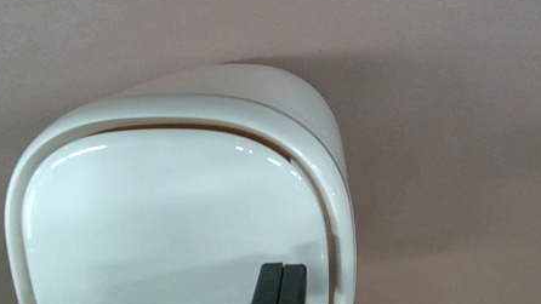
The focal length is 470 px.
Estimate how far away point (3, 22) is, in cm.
28.5
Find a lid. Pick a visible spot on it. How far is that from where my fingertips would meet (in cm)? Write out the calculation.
Where the fingertips would meet: at (287, 278), depth ≈ 15.5 cm
Lid: at (151, 225), depth ≈ 16.2 cm
Forward = object depth - fingertip depth = 16.2 - 15.5 = 0.7 cm
Right of the fingertips ≈ -4.8 cm
Down from the fingertips ≈ -1.6 cm
Straight-line distance = √(forward² + right² + down²) = √(0.7² + (-4.8)² + (-1.6)²) = 5.1 cm
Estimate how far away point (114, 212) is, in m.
0.161
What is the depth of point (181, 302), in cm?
16.8
